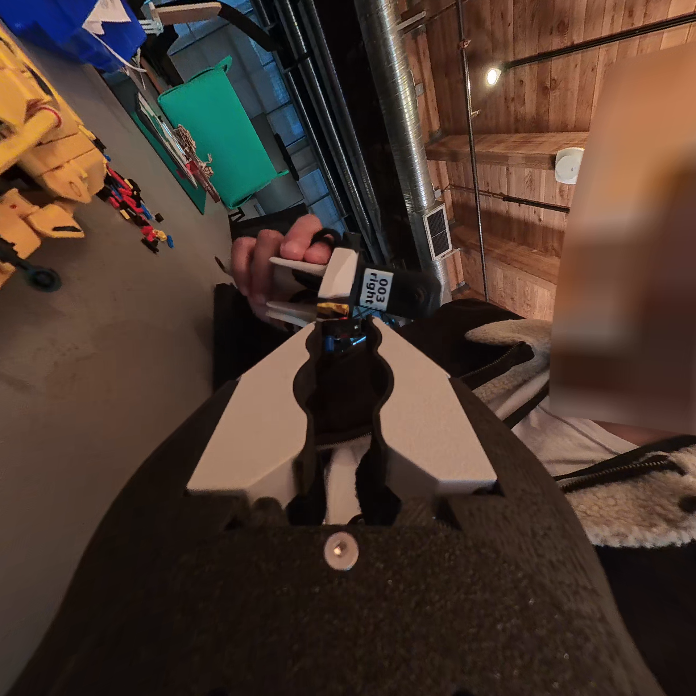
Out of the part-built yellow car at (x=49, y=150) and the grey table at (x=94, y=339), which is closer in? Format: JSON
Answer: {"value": "part-built yellow car"}
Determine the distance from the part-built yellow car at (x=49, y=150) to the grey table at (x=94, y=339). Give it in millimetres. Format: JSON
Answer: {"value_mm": 86}
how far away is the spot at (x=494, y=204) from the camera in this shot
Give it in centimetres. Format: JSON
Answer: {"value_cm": 372.2}
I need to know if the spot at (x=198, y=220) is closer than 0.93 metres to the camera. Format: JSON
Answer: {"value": true}
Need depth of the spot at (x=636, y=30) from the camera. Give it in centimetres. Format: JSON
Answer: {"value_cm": 181.3}
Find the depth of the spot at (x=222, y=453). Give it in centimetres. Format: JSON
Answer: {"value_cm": 7.1}
